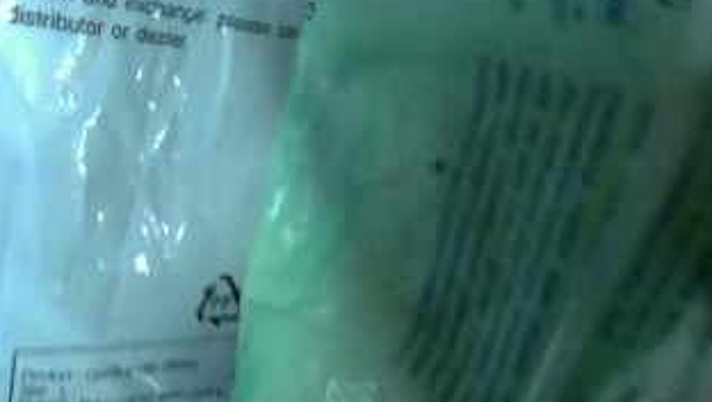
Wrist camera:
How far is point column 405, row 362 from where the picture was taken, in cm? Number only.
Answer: 9.9
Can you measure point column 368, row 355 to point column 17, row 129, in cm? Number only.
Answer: 5.4
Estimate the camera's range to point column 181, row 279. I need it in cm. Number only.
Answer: 10.5
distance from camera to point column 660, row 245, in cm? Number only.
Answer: 9.4
